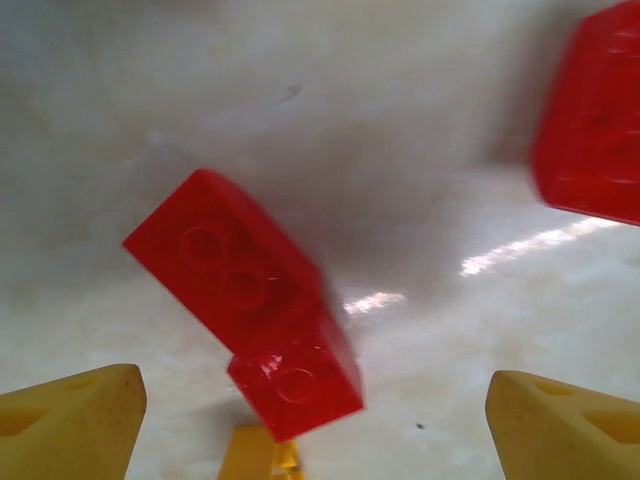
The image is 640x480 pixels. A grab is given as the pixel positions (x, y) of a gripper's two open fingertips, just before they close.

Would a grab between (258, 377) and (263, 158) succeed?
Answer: No

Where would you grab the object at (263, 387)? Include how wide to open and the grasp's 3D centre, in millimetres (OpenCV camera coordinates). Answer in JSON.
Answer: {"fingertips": [[196, 333], [344, 248]], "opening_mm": 59, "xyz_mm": [-15, 16, 129]}

